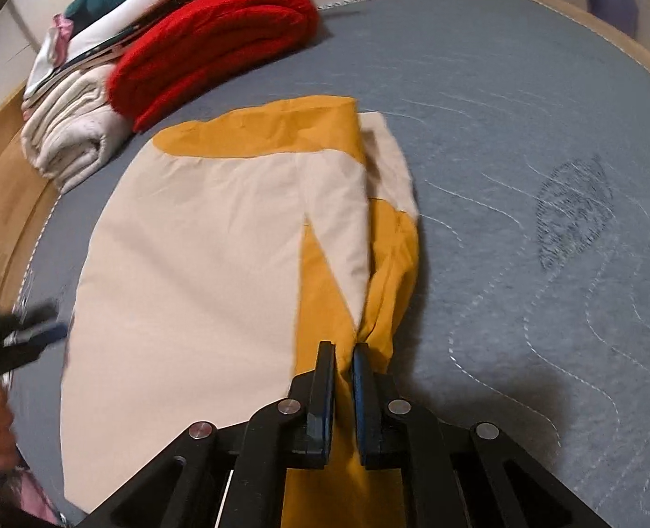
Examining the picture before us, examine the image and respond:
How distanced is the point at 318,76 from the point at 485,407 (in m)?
0.490

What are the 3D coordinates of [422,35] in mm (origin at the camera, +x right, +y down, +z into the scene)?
(177, -441, 399)

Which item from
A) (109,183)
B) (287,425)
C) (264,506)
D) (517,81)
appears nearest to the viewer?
(264,506)

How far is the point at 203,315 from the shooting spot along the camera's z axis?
0.139 m

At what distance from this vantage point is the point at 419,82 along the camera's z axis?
0.309 m

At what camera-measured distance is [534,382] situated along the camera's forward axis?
0.421ft

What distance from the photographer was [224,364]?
0.407 ft

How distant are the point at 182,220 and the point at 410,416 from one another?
6.82 inches

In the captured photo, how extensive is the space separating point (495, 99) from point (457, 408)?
0.325 m

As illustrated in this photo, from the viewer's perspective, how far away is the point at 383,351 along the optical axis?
119mm

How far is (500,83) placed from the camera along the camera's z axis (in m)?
0.267

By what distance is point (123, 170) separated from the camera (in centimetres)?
55.1

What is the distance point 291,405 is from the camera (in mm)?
72

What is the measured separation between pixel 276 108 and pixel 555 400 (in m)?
0.273

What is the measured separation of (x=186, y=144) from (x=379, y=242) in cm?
18.0

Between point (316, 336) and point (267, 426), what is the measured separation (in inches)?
2.24

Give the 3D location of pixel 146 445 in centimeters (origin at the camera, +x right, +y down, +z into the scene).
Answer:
(-10.5, 10.1, 11.6)

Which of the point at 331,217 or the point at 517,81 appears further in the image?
the point at 517,81

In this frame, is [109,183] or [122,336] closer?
[122,336]

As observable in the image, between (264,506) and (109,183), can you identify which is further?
(109,183)

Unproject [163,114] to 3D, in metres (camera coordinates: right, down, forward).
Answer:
(-0.443, -0.406, 0.615)

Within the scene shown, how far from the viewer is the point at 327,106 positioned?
177 millimetres

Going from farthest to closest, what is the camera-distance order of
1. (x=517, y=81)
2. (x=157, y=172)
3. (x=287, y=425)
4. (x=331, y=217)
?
(x=517, y=81)
(x=157, y=172)
(x=331, y=217)
(x=287, y=425)
